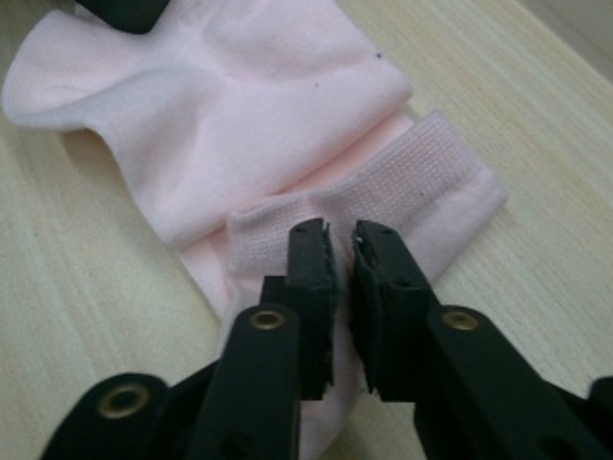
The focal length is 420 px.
Query: Tell me how far it is between the spot at (269, 64) and the spot at (407, 275). I need it in meters. Leave out the unit.
Result: 0.066
Query: Is the spot at (269, 64) less than 0.08 m from the camera? (yes/no)
Result: no
Query: depth from camera for the spot at (399, 94)
I need it in meters. Leave out the unit.
Result: 0.104
